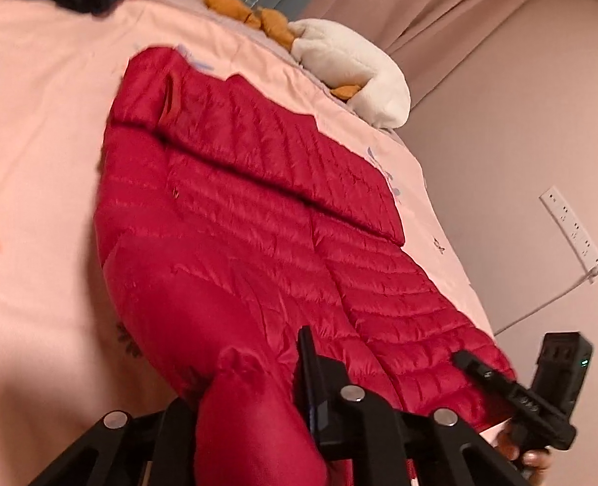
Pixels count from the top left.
Q: Who's closer to the camera, point 462,126 or point 535,291?
A: Point 535,291
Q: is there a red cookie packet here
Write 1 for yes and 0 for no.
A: 0
Q: Where in the image do you see a bed, and how far from the camera (in centimeters)?
A: 36,175, 16.4 centimetres
